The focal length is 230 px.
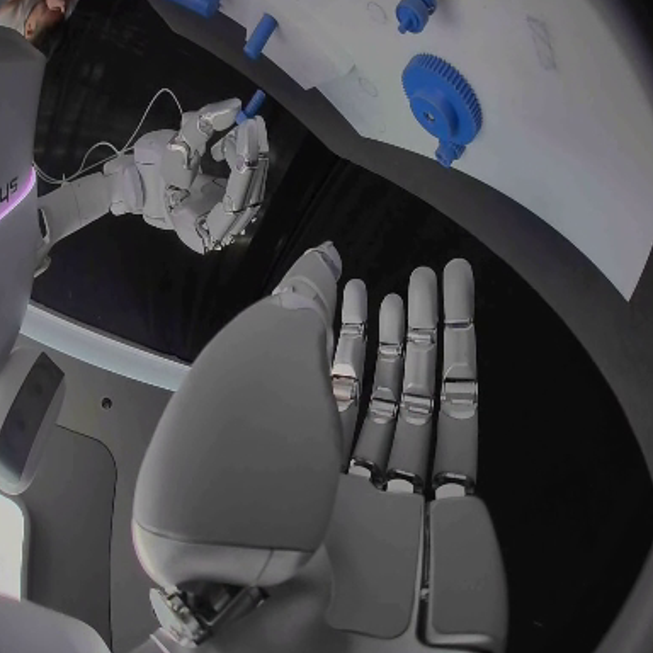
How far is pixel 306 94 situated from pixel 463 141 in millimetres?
335

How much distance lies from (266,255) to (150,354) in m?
0.890

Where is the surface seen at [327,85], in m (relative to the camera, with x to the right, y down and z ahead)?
(0.009, -0.252, 0.241)

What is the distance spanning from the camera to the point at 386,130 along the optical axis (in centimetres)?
24.4

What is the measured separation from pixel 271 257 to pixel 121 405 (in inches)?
41.93

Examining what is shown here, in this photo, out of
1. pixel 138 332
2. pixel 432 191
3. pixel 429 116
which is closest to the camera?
pixel 429 116

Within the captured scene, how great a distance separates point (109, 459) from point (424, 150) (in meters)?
1.406

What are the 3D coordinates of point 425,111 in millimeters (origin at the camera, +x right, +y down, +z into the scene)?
(70, -116, 125)

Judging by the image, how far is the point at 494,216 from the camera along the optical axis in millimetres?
213

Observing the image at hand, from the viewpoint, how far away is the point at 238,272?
119.0cm

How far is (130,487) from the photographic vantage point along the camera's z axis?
736 mm

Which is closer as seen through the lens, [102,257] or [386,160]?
[386,160]

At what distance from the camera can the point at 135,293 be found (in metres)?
0.950

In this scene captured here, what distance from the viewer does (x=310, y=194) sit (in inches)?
42.69

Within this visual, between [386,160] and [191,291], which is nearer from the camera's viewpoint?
[386,160]

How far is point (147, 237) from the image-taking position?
2.745ft

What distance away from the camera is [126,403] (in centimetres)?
90.9

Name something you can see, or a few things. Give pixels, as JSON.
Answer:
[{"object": "blue gear", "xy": [437, 92]}, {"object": "thin blue peg", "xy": [252, 102]}]
